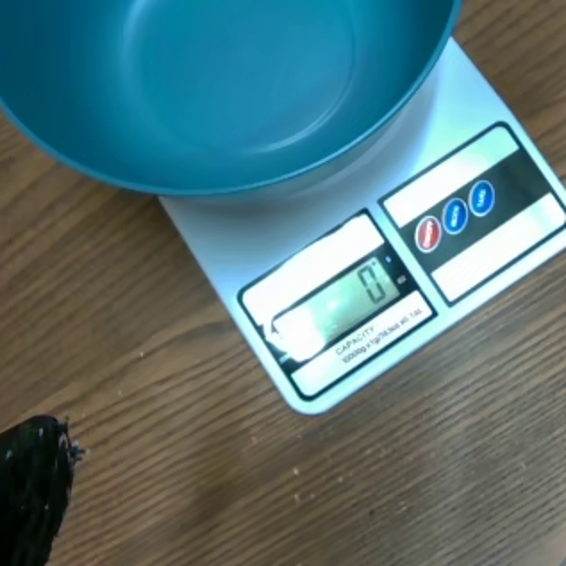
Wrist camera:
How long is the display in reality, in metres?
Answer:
0.054
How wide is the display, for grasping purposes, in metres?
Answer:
0.021
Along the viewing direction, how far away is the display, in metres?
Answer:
0.248
